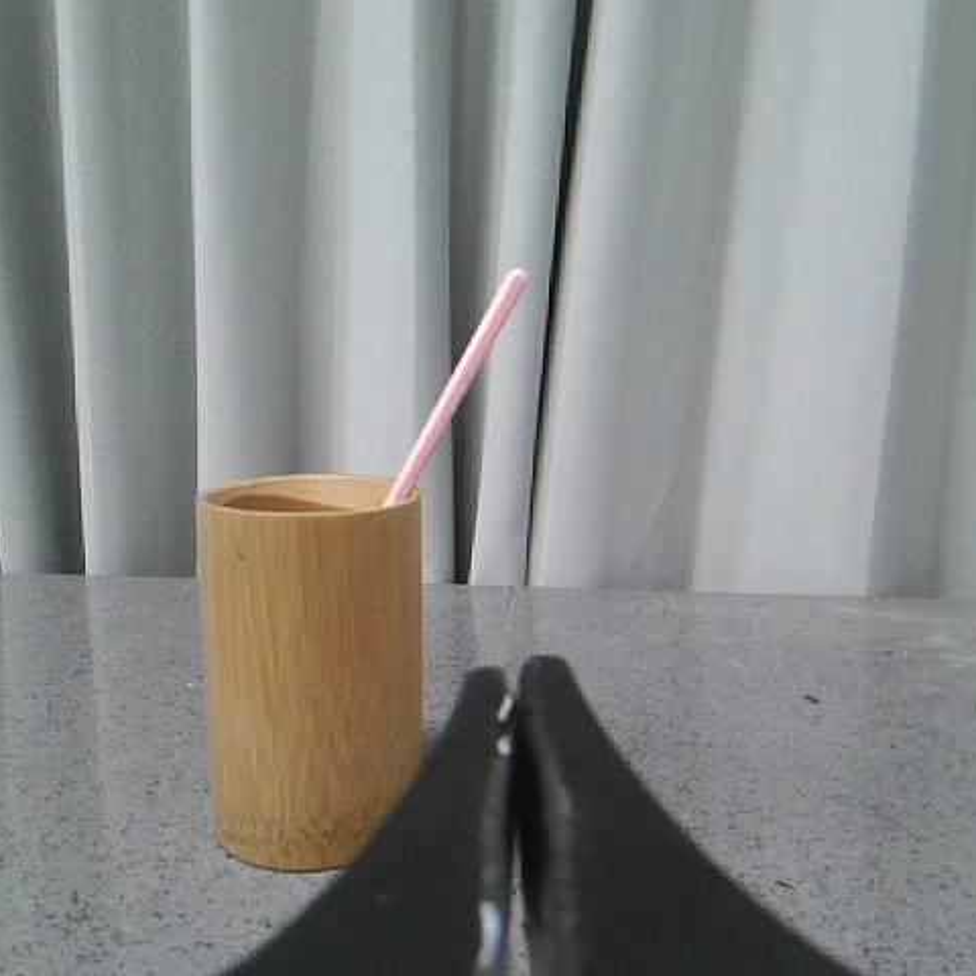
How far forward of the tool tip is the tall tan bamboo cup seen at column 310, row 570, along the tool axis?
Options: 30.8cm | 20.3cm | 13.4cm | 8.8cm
20.3cm

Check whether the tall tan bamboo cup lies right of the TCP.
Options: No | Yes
No

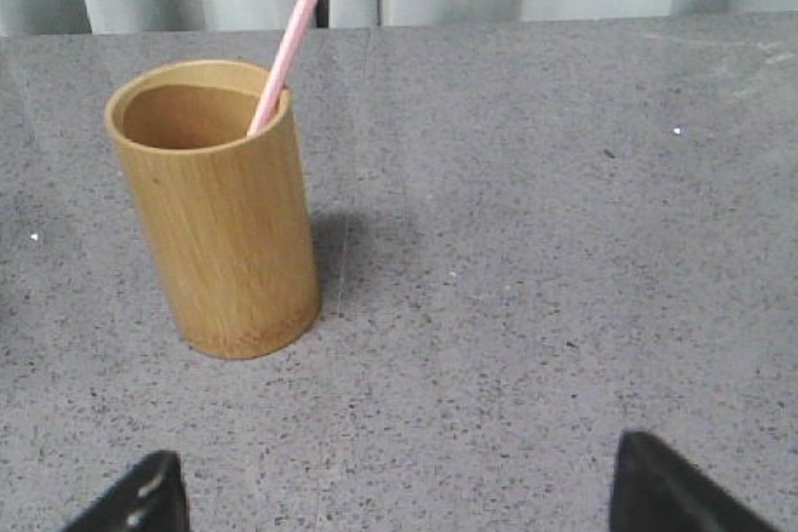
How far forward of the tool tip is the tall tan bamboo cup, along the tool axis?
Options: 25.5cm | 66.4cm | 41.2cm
25.5cm

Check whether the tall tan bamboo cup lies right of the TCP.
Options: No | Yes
No

